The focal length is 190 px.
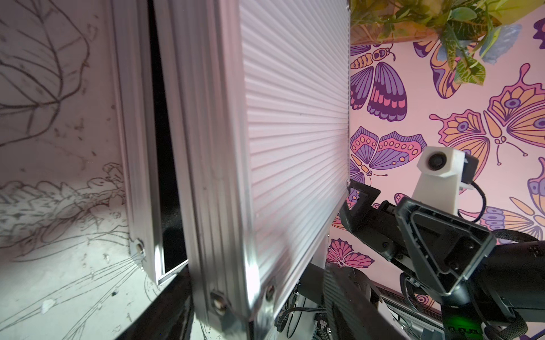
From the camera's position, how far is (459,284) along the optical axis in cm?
16.2

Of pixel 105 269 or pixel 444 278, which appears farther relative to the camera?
pixel 444 278

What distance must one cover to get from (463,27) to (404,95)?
0.693ft

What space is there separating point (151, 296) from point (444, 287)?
233mm

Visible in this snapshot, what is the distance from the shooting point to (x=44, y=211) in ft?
0.277

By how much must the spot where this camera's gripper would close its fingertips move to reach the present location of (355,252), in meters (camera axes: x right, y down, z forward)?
(0.313, 0.222, 0.553)

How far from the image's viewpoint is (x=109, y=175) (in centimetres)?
10.2

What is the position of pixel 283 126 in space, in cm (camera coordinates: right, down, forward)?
(0.8, -1.5, 7.7)

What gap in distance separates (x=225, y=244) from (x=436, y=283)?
0.637ft

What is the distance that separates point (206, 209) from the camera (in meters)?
0.066

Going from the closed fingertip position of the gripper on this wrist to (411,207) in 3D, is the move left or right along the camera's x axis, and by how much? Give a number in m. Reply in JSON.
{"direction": "right", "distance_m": 0.126}

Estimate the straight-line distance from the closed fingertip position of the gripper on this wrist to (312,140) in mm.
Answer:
71

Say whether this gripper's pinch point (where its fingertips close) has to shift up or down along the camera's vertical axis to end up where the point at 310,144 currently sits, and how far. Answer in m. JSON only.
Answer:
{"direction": "up", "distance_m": 0.062}

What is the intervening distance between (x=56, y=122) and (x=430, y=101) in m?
0.618

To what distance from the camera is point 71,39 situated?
0.269ft

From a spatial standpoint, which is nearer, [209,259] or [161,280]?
[209,259]

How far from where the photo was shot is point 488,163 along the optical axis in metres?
0.424

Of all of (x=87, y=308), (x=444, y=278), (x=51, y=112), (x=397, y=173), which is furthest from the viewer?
(x=397, y=173)

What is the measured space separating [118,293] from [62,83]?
0.112 m

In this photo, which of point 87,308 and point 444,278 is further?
point 444,278

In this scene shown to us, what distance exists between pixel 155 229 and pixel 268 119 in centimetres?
8.8

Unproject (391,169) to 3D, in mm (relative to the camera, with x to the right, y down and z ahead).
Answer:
(353, 6, 526)

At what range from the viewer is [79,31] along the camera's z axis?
8.4 centimetres

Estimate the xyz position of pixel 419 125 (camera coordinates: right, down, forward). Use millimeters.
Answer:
(385, -95, 468)

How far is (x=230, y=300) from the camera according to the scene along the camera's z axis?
0.069 m

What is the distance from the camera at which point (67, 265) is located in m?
0.094

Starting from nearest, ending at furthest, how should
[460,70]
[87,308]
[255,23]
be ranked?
[255,23], [87,308], [460,70]
